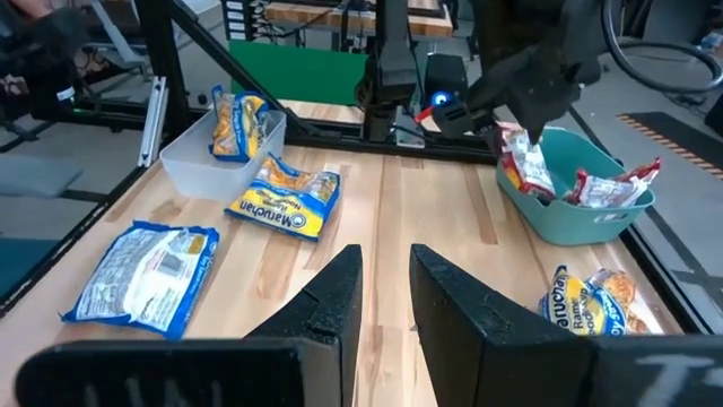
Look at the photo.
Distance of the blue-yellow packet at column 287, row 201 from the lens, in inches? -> Approximately 19.1 inches.
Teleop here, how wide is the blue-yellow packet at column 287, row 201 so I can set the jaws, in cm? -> Somewhere near 11.3 centimetres.
